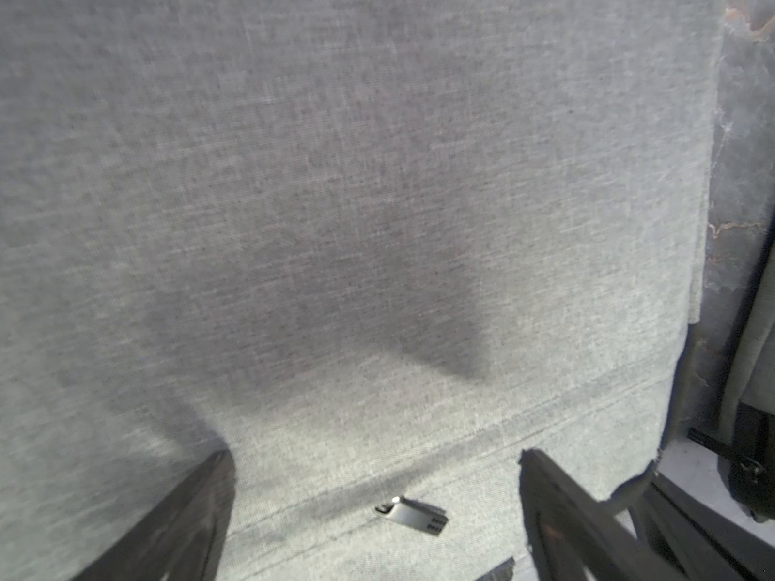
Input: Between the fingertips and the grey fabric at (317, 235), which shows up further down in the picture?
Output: The fingertips.
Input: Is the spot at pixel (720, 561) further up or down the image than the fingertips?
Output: Down.
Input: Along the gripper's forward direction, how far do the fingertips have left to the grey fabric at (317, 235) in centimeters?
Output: About 1.9 cm.
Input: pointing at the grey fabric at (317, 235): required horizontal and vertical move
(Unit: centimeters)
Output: 1.3 cm to the left, 6.1 cm up.
